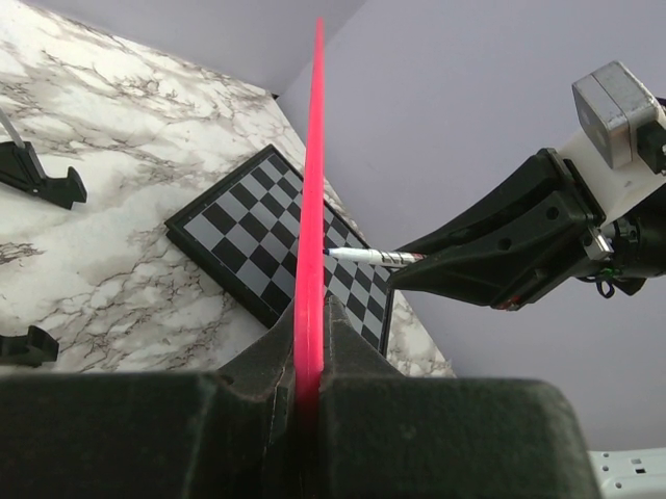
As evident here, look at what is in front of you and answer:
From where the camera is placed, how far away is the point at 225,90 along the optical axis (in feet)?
2.303

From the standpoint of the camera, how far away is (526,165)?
0.249 meters

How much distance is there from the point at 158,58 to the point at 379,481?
702 mm

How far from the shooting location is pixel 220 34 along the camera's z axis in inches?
26.20

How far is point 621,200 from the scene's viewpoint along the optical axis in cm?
22.3

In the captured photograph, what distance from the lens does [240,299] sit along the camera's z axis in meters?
0.432

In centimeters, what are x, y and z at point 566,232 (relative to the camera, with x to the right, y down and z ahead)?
(13.1, -1.3, 23.0)

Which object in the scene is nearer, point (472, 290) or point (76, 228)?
point (472, 290)

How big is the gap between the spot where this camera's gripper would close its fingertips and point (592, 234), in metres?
0.174

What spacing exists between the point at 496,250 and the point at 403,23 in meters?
0.662

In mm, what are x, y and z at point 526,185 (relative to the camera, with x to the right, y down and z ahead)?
(116, -42, 247)

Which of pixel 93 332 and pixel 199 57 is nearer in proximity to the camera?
pixel 93 332

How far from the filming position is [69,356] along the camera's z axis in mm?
285

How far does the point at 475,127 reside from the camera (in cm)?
71.5

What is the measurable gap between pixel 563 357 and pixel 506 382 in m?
0.770

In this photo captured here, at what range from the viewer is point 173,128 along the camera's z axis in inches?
20.81

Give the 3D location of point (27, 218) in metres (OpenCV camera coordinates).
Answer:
(-0.243, -0.028, 0.318)

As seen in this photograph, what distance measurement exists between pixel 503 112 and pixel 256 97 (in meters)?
0.454

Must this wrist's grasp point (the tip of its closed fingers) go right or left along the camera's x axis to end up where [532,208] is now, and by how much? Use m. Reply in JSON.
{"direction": "right", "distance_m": 0.123}

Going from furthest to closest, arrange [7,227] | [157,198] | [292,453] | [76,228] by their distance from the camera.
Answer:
[157,198] → [76,228] → [7,227] → [292,453]

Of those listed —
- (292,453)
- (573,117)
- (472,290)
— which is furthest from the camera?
(573,117)

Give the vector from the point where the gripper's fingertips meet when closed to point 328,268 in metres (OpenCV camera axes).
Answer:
(-0.004, 0.001, 0.424)

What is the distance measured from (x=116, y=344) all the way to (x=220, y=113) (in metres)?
0.441

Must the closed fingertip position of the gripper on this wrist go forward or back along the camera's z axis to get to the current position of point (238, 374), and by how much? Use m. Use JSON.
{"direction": "back", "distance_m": 0.072}

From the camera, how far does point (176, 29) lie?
0.613 metres

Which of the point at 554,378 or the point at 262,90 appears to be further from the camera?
the point at 262,90

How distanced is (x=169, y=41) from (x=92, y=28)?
120mm
